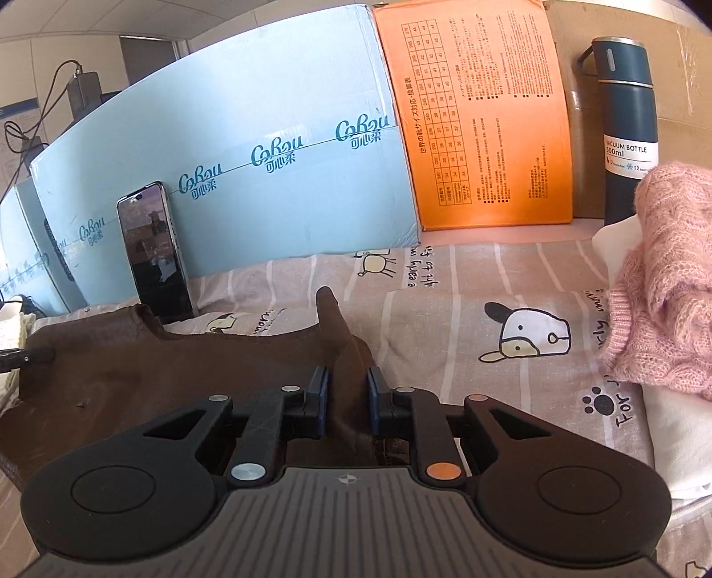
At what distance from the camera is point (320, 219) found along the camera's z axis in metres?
0.334

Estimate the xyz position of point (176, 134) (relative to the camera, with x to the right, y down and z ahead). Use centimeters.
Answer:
(-17.1, -16.6, 28.0)

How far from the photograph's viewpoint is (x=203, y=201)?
1.038 ft

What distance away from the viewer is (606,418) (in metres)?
0.123

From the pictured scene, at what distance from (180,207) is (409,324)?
0.874ft

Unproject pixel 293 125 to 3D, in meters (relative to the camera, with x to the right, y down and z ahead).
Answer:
(-0.048, -0.163, 0.287)

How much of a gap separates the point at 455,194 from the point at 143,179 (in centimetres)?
35.3

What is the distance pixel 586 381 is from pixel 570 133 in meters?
0.287

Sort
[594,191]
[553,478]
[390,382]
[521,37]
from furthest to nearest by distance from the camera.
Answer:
[594,191]
[521,37]
[390,382]
[553,478]

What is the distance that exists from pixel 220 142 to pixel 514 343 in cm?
31.0

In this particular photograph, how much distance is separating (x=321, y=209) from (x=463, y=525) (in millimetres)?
316

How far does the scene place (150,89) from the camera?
25.2 cm

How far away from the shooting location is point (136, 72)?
2317 mm

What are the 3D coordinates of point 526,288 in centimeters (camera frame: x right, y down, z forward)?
(15.2, -0.6, 24.9)

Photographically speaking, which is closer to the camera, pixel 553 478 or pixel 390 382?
pixel 553 478

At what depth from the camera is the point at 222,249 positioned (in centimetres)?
34.3

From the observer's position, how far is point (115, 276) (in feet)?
1.163

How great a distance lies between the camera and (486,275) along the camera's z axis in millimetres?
279

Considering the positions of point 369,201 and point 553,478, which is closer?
point 553,478

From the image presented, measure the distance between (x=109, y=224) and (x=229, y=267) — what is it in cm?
16.7

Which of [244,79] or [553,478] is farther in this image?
[244,79]

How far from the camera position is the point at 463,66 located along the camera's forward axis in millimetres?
276

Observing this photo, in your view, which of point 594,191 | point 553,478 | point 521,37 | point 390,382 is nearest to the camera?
point 553,478
